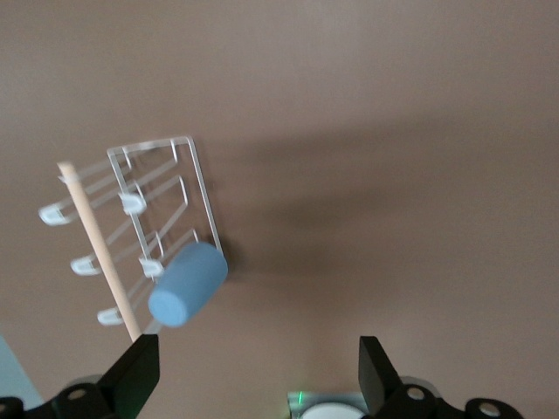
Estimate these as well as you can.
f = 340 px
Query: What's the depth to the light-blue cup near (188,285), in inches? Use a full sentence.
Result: The estimated depth of the light-blue cup near (188,285) from the camera is 17in.
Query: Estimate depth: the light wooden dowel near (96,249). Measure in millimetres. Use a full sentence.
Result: The depth of the light wooden dowel near (96,249) is 365mm.
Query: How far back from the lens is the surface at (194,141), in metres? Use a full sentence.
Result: In camera coordinates, the surface at (194,141) has a depth of 0.48m.
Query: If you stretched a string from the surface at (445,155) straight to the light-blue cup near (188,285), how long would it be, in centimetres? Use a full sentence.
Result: The real-world distance between the surface at (445,155) and the light-blue cup near (188,285) is approximately 37cm.
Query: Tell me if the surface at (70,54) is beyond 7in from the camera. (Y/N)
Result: Y
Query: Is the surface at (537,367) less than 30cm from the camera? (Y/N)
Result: N
